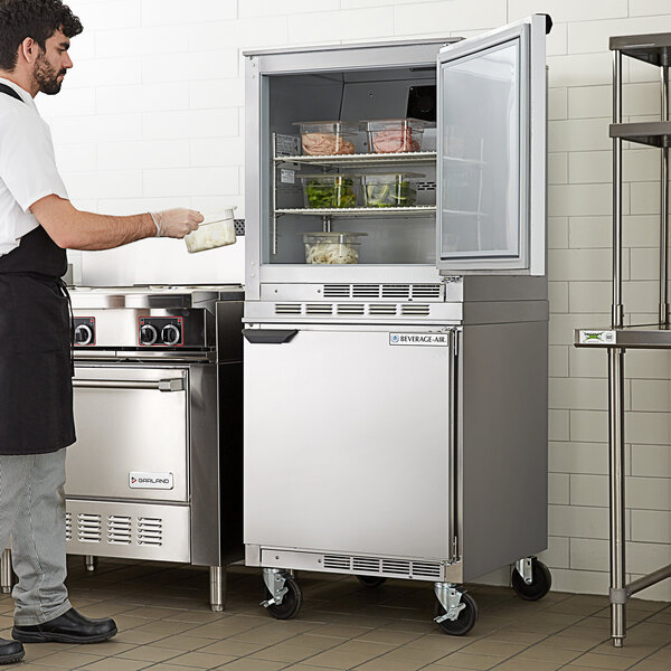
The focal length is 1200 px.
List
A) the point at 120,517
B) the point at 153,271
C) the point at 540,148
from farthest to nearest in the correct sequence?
the point at 153,271
the point at 120,517
the point at 540,148

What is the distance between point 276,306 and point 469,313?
0.68 metres

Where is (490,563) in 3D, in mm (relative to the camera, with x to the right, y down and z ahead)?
(519, 762, 4027)

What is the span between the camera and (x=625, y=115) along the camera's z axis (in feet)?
14.2

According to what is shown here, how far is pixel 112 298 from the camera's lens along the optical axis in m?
4.18

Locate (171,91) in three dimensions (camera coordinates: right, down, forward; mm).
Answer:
(-690, -1030, 5066)

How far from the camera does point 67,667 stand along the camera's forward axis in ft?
11.5

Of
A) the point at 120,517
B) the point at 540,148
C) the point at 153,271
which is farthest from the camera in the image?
the point at 153,271

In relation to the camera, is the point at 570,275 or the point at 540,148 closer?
the point at 540,148

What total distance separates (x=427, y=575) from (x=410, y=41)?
1744 mm

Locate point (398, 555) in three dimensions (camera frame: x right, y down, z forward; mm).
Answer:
(205, 713, 3898)

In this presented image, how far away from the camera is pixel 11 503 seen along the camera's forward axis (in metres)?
3.53

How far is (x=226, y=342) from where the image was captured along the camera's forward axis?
419 cm

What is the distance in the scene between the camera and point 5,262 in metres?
3.45

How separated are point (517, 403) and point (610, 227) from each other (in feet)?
2.44

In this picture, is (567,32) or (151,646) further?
(567,32)

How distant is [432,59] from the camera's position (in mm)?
3941

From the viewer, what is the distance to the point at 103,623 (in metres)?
3.78

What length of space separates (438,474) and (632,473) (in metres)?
0.91

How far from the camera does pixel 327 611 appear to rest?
13.8 ft

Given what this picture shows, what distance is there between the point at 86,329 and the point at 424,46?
154 cm

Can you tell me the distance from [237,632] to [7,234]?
1473 mm

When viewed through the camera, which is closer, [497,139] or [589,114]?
[497,139]
